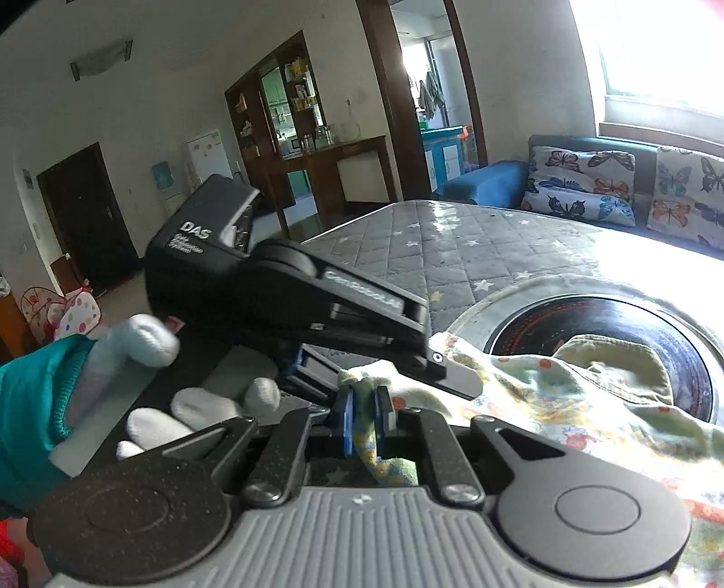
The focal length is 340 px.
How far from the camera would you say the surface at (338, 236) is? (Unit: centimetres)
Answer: 67.1 centimetres
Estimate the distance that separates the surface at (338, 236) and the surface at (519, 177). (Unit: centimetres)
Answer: 140.0 centimetres
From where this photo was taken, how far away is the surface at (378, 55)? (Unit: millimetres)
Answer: 2143 millimetres
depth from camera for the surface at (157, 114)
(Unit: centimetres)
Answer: 346.7 centimetres
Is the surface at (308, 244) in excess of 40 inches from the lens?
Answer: no
